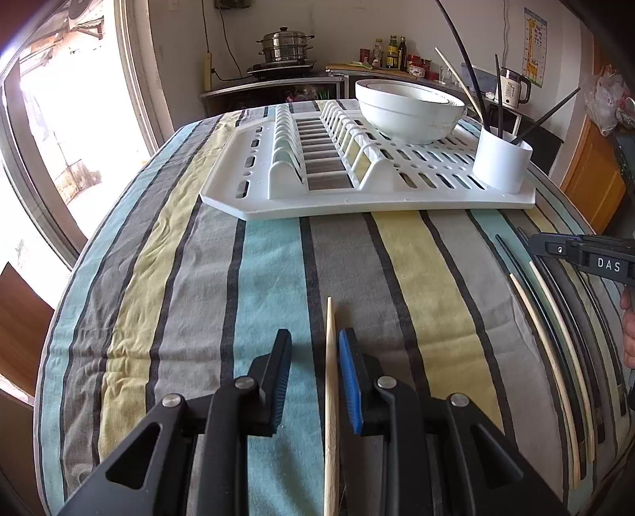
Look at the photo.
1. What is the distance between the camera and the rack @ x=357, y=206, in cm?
18.0cm.
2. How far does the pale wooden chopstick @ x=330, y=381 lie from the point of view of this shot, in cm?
11.4cm.
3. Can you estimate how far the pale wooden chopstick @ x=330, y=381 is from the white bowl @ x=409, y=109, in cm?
28.2cm.
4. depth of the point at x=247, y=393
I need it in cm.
7.3cm.
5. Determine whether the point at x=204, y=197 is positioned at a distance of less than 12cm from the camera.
No.
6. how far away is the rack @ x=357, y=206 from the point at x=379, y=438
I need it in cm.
15.5cm.
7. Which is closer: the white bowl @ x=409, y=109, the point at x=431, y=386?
The point at x=431, y=386.
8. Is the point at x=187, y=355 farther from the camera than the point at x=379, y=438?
Yes.
